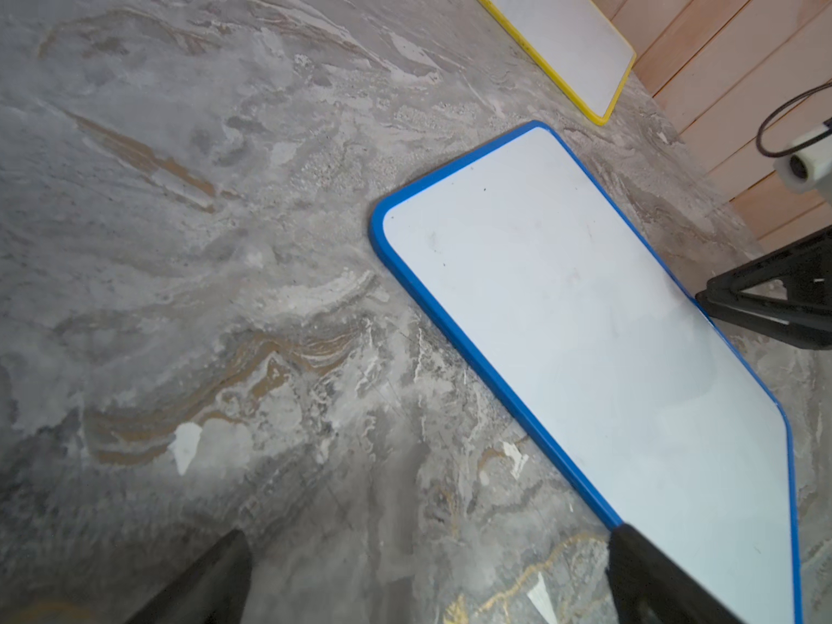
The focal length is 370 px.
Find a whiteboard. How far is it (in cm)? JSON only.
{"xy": [505, 239], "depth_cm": 20.8}
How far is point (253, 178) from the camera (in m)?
0.145
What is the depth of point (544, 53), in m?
0.342
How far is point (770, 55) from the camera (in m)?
0.458
